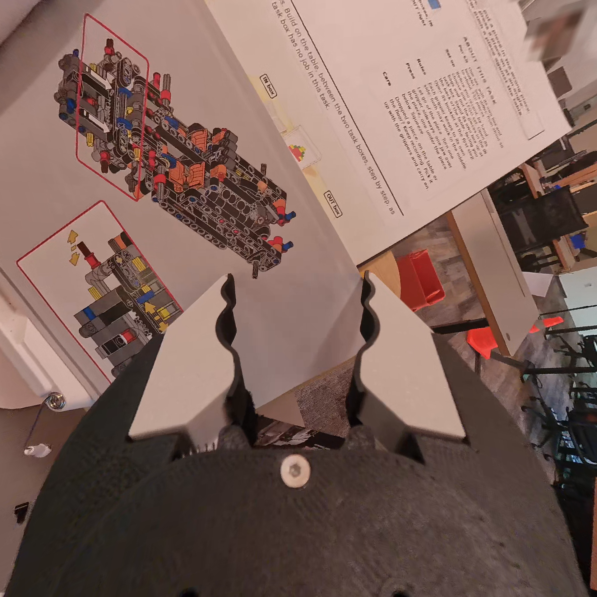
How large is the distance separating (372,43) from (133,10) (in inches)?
5.11

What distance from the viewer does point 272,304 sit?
0.493ft

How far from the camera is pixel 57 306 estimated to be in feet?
0.51

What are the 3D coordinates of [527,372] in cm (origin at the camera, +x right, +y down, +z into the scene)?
(290.6, 93.3, 317.8)

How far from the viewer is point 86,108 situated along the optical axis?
135mm

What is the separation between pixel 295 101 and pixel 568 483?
3.22m

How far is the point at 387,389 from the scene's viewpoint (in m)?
0.07

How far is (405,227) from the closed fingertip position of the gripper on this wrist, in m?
0.07

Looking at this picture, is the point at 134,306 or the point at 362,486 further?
the point at 134,306

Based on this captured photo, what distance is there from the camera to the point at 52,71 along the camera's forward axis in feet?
0.44

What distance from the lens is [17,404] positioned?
0.26m

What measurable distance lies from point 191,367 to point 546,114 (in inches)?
12.06

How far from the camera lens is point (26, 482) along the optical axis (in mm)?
252

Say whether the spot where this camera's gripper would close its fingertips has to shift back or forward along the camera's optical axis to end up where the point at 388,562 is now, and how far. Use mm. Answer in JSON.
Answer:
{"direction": "back", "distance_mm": 113}

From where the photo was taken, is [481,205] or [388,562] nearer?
[388,562]

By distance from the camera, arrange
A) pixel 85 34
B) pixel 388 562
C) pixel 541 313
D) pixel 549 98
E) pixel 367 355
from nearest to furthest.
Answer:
pixel 388 562, pixel 367 355, pixel 85 34, pixel 549 98, pixel 541 313

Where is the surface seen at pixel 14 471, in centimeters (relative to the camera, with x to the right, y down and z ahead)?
(-28.3, 17.2, 25.0)

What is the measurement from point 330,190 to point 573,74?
812.0 centimetres

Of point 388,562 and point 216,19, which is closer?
point 388,562

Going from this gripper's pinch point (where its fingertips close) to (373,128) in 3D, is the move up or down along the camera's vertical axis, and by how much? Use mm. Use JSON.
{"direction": "up", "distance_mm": 85}

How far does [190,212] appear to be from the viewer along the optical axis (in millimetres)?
144

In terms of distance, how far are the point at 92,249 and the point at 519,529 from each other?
0.20 m

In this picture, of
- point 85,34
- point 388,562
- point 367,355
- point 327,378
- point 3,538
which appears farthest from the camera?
point 327,378

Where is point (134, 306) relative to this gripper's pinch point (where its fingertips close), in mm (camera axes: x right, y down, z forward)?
(-102, 20, 2)

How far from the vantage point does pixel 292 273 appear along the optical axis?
0.15 m

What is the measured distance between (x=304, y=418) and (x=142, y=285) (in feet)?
4.35

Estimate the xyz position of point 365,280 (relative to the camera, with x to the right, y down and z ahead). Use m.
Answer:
(0.033, -0.009, 0.124)
